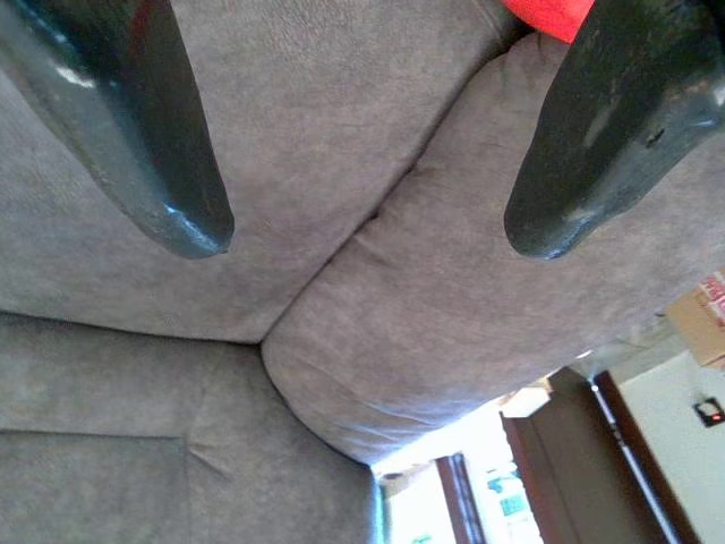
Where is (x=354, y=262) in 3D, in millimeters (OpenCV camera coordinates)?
(-11, -9, 476)

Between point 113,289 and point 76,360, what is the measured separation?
0.368 ft

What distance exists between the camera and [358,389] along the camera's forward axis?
1.796 feet

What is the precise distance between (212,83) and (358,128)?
119 millimetres

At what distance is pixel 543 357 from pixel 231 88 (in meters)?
0.379

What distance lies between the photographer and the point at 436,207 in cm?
38.6

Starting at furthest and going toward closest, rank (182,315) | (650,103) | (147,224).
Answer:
1. (182,315)
2. (147,224)
3. (650,103)

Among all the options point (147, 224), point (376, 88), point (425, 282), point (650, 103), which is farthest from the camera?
point (425, 282)

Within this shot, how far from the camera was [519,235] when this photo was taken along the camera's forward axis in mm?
99

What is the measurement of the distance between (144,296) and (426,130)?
35.3cm

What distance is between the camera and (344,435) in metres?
0.625

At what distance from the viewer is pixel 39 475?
476 mm

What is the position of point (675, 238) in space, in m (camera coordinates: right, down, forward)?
(0.241, -0.026, 0.342)

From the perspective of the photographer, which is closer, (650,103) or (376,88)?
(650,103)

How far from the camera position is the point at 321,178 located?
1.325ft

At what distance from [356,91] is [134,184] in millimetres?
314

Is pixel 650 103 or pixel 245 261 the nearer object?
pixel 650 103

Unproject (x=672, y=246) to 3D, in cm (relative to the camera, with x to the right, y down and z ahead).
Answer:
(24.1, -2.0, 34.7)

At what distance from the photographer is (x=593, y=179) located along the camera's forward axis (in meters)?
0.069

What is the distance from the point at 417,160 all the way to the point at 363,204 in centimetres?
7.0

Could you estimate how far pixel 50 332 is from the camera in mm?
516

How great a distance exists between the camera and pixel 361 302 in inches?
18.87
